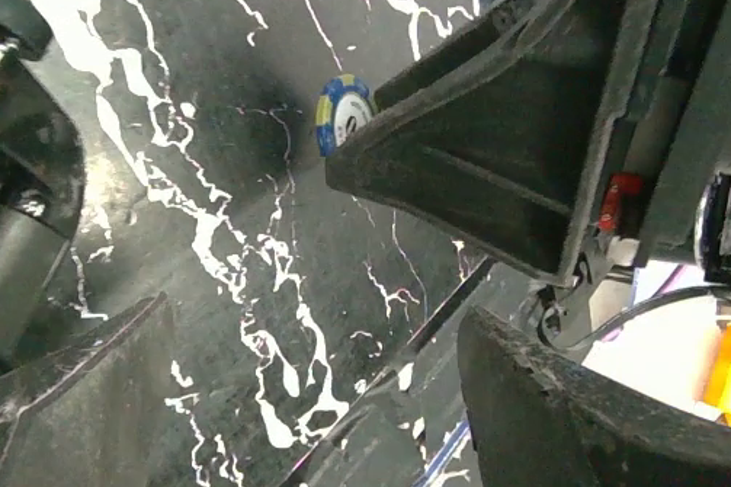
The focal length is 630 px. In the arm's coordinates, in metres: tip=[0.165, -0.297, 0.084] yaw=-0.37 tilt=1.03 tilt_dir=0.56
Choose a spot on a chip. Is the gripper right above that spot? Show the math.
Chip: at (343, 115)
Spot straight below the gripper: (154, 276)
Error right in the picture ≈ 0.053 m
Error up in the picture ≈ 0.051 m
Picture right, in the arm's axes = (cos(yaw), sin(yaw)) = (cos(-0.37), sin(-0.37)) = (0.932, -0.362)
Picture up, in the arm's axes = (-sin(yaw), cos(yaw)) = (0.362, 0.932)
Move = error right × picture right + error up × picture up = 0.053 × (0.932, -0.362) + 0.051 × (0.362, 0.932) = (0.068, 0.028) m
New position = tip + move = (0.165, -0.297) + (0.068, 0.028) = (0.233, -0.269) m
Distance to move = √(0.068² + 0.028²) = 0.074 m
Lined up (within 0.02 m)? 0.074 ≥ 0.02, so no
